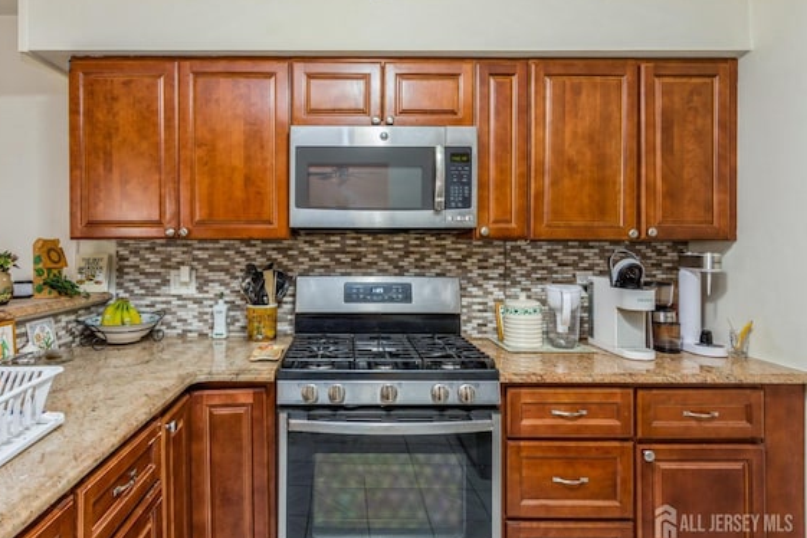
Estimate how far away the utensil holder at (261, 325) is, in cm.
224.2
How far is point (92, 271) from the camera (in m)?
2.33
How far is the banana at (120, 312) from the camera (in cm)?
217.0
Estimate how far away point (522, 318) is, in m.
2.11
